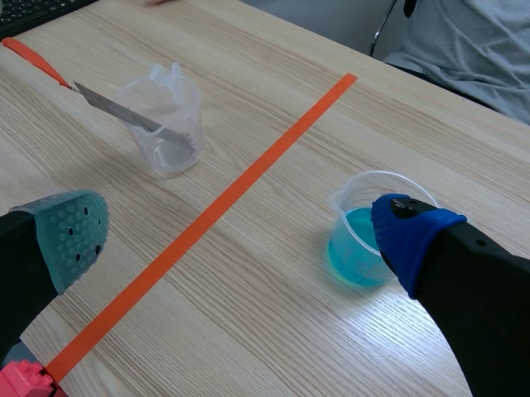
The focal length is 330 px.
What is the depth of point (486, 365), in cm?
7.0
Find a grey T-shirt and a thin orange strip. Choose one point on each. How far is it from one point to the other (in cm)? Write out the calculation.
Grey T-shirt: pixel (469, 45), depth ≈ 65.2 cm
Thin orange strip: pixel (108, 318), depth ≈ 30.9 cm
Offset across the image ≈ 70.7 cm
Depth offset = 65.2 - 30.9 = 34.3 cm
Total distance = √(offset across the image² + depth offset²) = √(70.7² + 34.3²) = 78.6 cm
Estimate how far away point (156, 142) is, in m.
0.342
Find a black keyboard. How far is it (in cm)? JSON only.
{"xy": [21, 16], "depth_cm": 56.0}
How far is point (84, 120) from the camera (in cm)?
44.9
